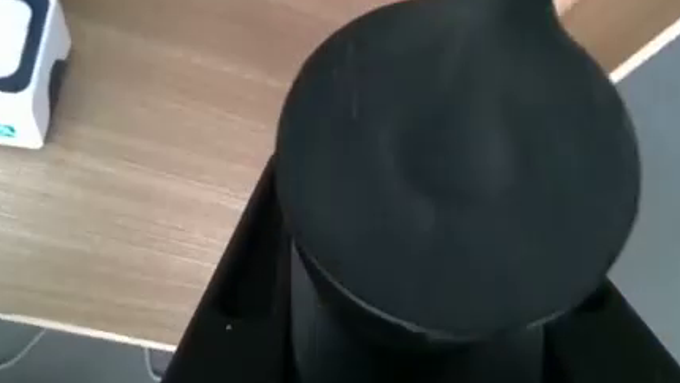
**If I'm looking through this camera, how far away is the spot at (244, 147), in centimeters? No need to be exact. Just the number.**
48

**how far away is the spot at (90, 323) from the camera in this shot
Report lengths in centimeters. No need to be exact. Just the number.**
39

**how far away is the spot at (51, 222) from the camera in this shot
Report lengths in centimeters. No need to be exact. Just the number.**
41

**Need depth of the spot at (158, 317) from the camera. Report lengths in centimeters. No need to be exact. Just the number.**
41

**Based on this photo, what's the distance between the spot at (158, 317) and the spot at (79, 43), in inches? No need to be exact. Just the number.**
10

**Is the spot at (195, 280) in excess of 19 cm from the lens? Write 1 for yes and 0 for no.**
1

